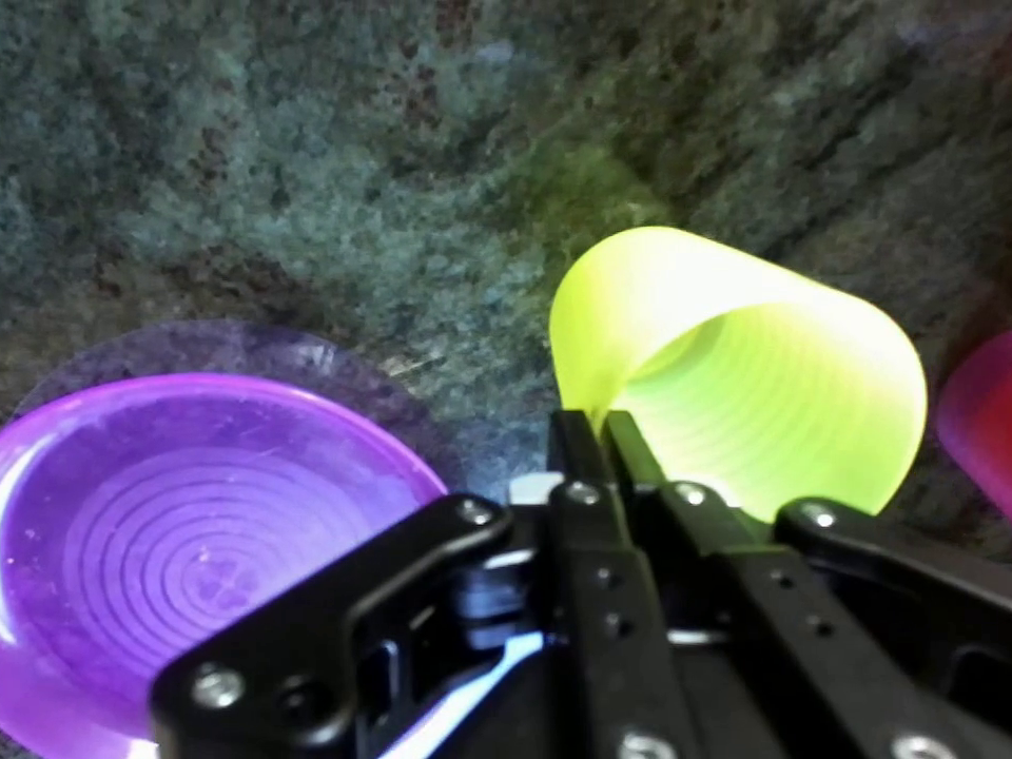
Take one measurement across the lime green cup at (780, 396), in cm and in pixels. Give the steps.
True size ≈ 9.3 cm
Edges: (556, 290), (914, 459)
Size in the image = √((914 - 556)² + (459 - 290)²) = 396 px
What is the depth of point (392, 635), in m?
0.10
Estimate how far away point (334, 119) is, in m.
0.22
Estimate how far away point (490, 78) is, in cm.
21.9
